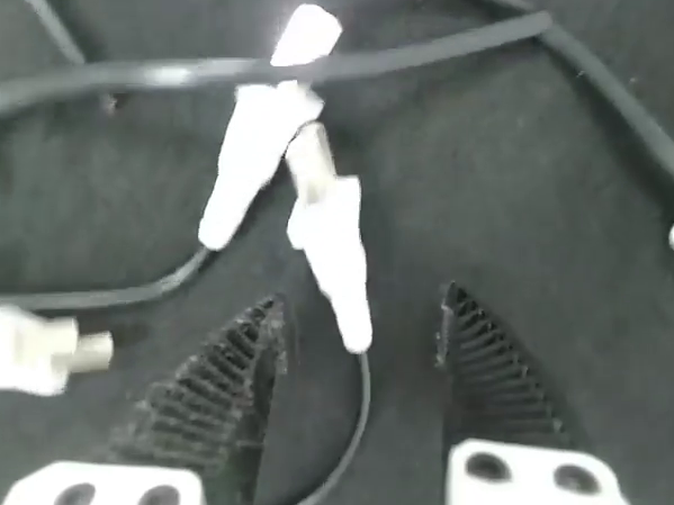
Q: Between the point at (170,488) and the point at (662,178), how far is it? Measure in centimeters. No need to be exact.
A: 14 cm
Q: I'm wondering how far the point at (48,189) is from the point at (149,192). Measure in centimeters. No need to be exact.
A: 2 cm
Q: Please compare the point at (186,423) and the point at (149,192) and say which is nearer to the camera.
A: The point at (186,423)
Q: distance from camera to the point at (170,488)? Measure in centimeters. No need to be exact.
A: 7 cm
Q: Find the distance between the point at (397,116) and the camera. Measure in centimeters. No need to be exact.
A: 12 cm
Q: In this photo, does the point at (48,189) lie less than 7.5 cm from the point the shot was taken from? Write 1 for yes and 0 for no.
A: 0
Q: Depth reading at the point at (257,204)? Measure in centimeters. No need to be exact.
A: 13 cm
Q: Compute the norm of the vector from the point at (257,204) to the point at (186,423). Measure in centimeters. No need to be exact.
A: 6 cm
